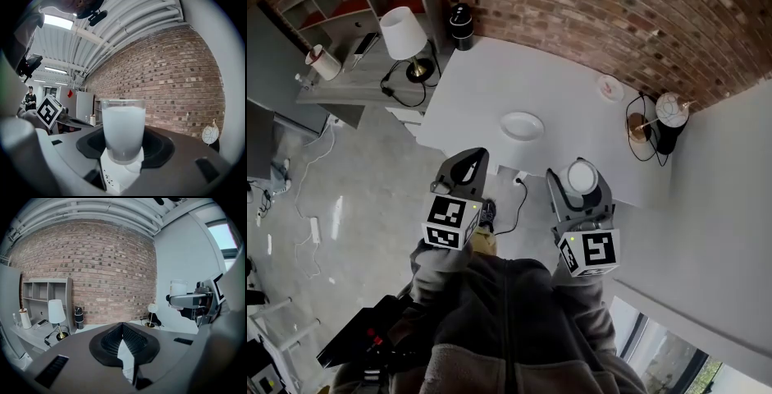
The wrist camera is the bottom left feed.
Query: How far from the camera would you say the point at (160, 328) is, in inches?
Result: That's 26.4 in.
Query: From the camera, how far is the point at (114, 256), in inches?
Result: I'd estimate 28.2 in.
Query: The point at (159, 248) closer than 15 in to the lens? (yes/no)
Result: No
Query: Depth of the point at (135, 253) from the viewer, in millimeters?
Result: Roughly 837 mm from the viewpoint.
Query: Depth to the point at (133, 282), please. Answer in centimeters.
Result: 85.2 cm.
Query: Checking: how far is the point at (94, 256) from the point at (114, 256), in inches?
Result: Straight line: 10.5 in.
